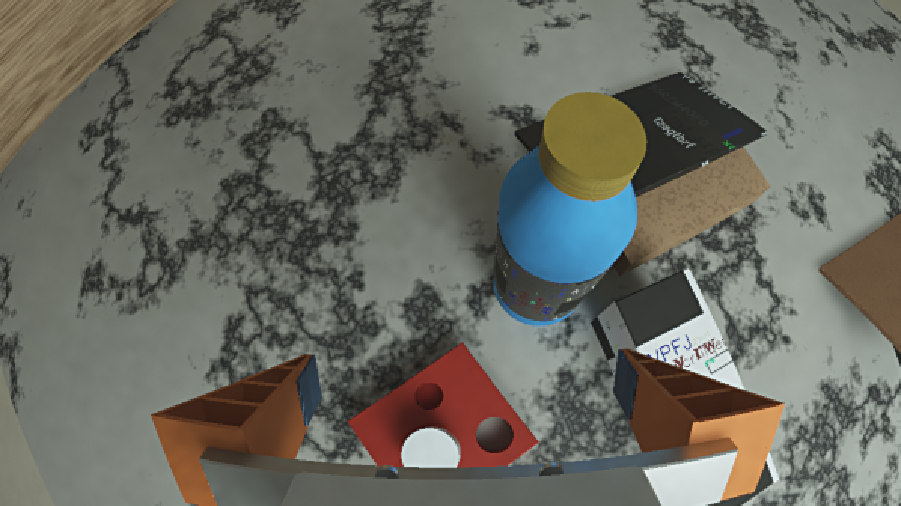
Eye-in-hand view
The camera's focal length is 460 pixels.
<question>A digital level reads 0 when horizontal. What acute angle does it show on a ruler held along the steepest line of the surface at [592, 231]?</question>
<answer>66°.</answer>
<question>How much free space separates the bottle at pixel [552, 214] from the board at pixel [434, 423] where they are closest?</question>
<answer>30 mm.</answer>
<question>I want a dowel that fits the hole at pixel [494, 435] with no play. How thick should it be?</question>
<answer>19 mm.</answer>
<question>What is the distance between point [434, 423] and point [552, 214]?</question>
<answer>136 mm.</answer>
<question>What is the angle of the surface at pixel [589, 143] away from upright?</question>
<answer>90°.</answer>
